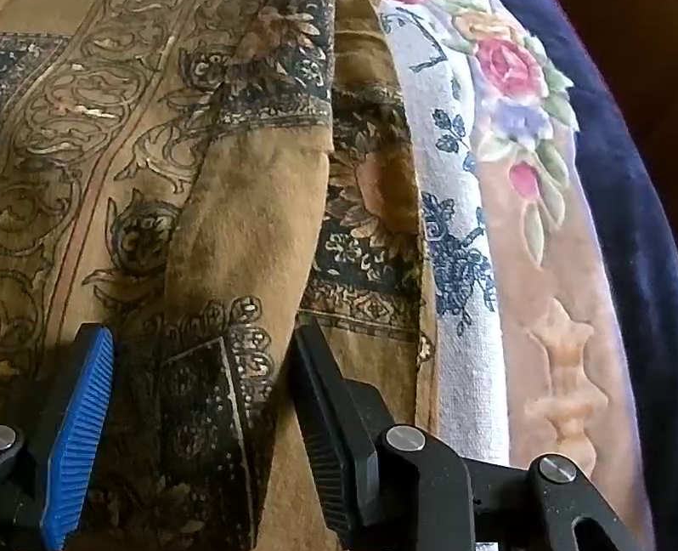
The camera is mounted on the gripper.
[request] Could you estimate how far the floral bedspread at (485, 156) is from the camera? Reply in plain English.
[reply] 23.6 in, roughly.
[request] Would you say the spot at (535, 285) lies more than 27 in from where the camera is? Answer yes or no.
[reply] no
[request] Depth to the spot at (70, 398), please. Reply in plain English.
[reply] 3.2 in from the camera.
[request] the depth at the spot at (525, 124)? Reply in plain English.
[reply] Approximately 25.2 in.
